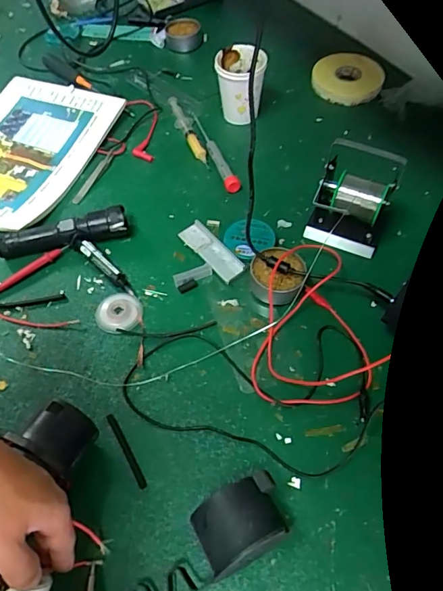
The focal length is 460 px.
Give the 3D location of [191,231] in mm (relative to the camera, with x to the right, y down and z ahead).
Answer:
(-39, -82, 594)

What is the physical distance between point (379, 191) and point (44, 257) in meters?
0.41

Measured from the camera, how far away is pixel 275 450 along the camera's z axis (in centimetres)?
45.0

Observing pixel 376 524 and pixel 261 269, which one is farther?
pixel 261 269

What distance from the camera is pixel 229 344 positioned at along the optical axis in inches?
20.15

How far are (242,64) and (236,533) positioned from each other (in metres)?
0.64

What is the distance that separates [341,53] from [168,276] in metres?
0.53

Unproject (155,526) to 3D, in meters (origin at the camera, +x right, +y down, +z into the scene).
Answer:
(-0.060, 0.211, 0.421)

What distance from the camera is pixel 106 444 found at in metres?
0.45

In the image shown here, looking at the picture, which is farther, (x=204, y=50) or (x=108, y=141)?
(x=204, y=50)

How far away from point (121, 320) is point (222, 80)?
1.275 feet

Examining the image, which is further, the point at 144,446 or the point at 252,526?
the point at 144,446

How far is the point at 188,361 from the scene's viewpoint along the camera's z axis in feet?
1.66

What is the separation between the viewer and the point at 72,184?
668mm

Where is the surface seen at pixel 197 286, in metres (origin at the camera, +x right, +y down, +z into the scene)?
(-0.029, -0.011, 0.559)

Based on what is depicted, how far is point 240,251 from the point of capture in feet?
1.87

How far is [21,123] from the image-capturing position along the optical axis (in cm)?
73.5

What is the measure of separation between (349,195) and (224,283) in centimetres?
18.3

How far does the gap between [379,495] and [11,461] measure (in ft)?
1.04

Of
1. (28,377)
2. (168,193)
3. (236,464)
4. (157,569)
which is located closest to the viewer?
(157,569)

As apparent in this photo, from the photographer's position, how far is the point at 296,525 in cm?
41.5

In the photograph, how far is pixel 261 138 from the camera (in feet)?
2.34

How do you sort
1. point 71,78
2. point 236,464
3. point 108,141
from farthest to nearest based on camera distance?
point 71,78, point 108,141, point 236,464
